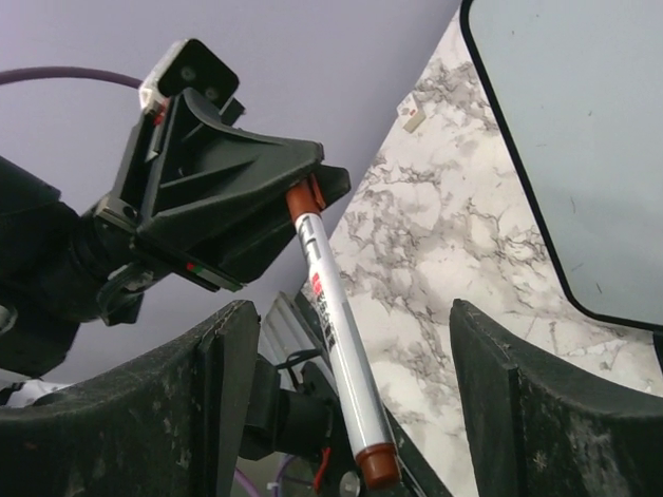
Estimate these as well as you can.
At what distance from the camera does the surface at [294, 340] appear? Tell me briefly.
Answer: It's roughly 66.0cm from the lens.
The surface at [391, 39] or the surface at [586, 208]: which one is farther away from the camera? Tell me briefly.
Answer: The farther one is the surface at [391, 39].
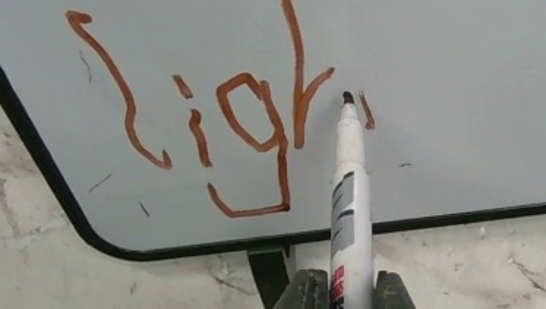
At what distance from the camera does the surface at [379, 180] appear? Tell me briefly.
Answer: It's roughly 22.2cm from the lens.
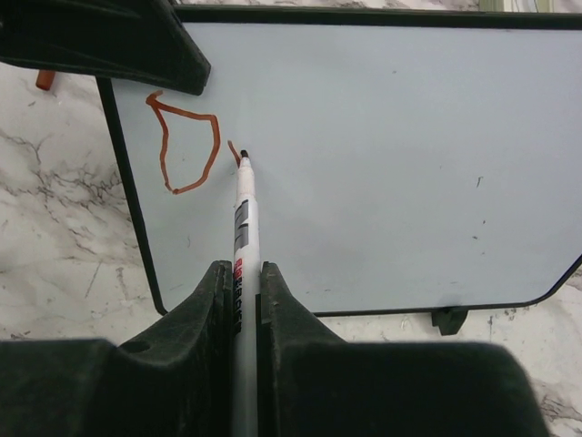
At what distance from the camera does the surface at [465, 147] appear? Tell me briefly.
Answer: It's roughly 21.2cm from the lens.
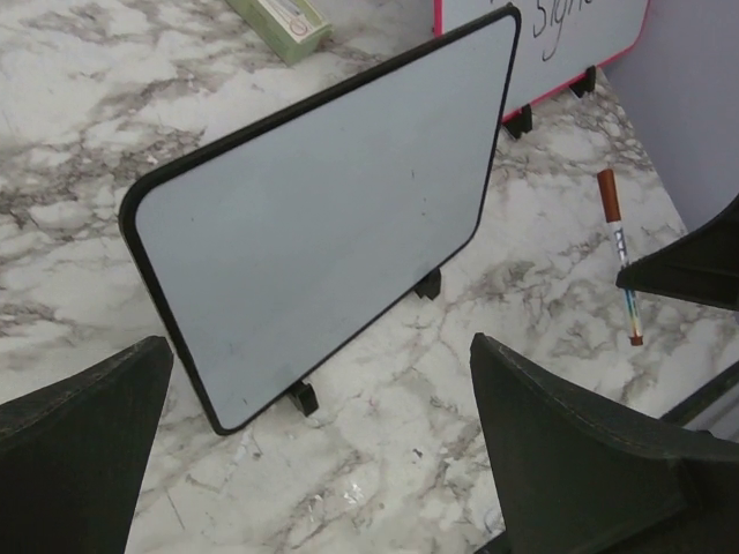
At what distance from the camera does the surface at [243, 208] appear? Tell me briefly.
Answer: It's roughly 24.3cm from the lens.
